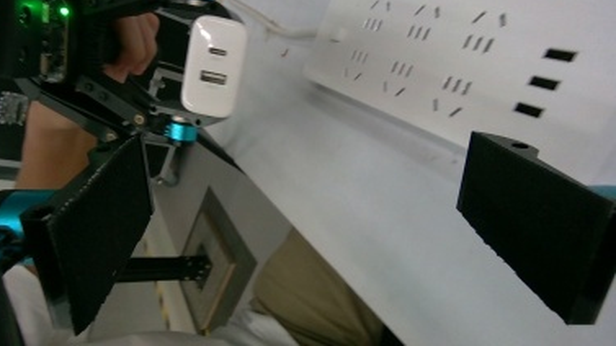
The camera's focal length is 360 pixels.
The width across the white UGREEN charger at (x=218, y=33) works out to 26 millimetres.
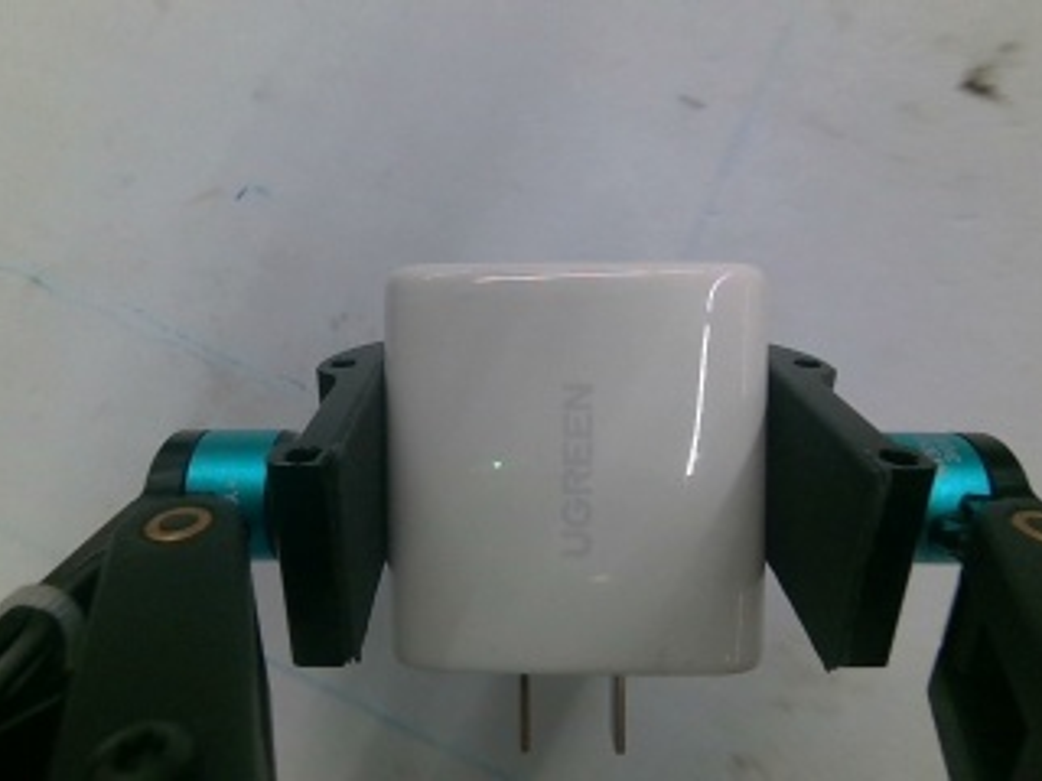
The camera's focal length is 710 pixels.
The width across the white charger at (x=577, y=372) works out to 46 millimetres.
